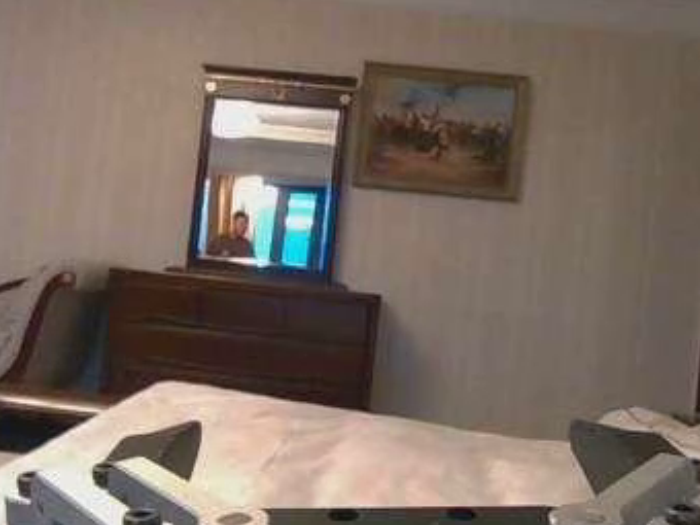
(1) How distant is pixel x=213, y=363 from pixel x=215, y=31? In m, please.
Solution: ~1.6 meters
(2) Give the depth of pixel x=670, y=50 relative to the camera. In m, please.
Solution: ~3.9 meters
(3) How far into the scene is pixel x=213, y=363, counting from the camera? In m, please.
Solution: ~3.4 meters
(4) Please tell me the depth of pixel x=180, y=217 as seen from the camera. In m, please.
Solution: ~3.9 meters
